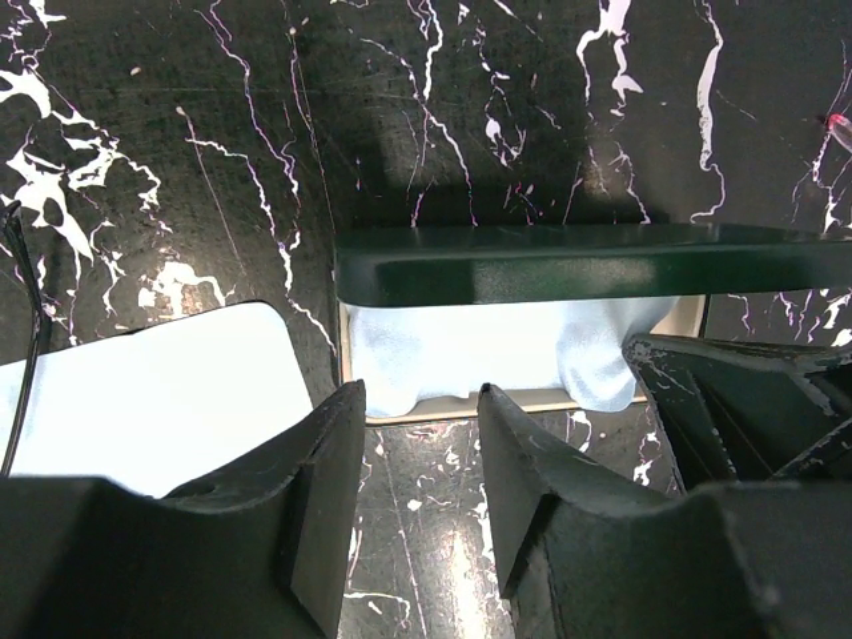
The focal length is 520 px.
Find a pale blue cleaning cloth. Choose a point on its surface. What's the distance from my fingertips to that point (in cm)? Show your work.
Where the fingertips would meet: at (421, 391), depth: about 14.9 cm
Pale blue cleaning cloth: at (413, 356), depth: about 21.4 cm
Forward = object depth - fingertip depth = 21.4 - 14.9 = 6.5 cm
Right of the fingertips: about -0.4 cm
Down from the fingertips: about -0.6 cm
Distance = sqrt(forward^2 + right^2 + down^2) = sqrt(6.5^2 + (-0.4)^2 + (-0.6)^2) = 6.5 cm
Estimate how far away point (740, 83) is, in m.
0.21
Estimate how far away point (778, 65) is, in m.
0.21
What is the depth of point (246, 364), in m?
0.21
